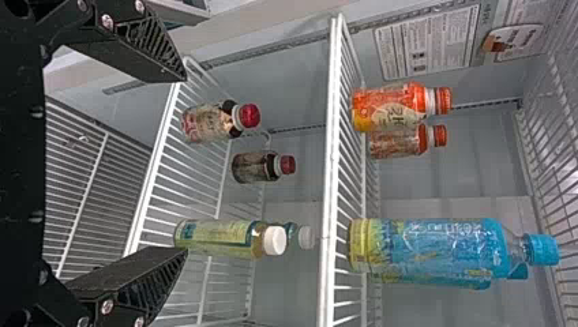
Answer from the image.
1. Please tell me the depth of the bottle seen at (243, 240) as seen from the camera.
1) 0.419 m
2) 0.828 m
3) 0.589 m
1) 0.419 m
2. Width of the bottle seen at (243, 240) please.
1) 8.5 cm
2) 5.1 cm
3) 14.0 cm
2) 5.1 cm
